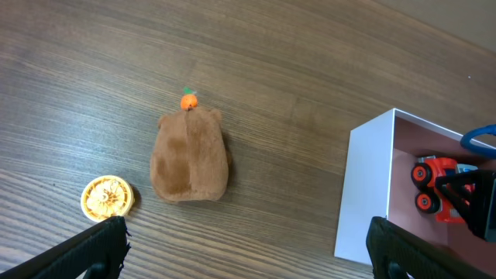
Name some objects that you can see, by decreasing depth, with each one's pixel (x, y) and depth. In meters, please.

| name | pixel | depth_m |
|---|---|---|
| white box | [384, 150] | 0.300 |
| brown plush toy | [189, 160] | 0.252 |

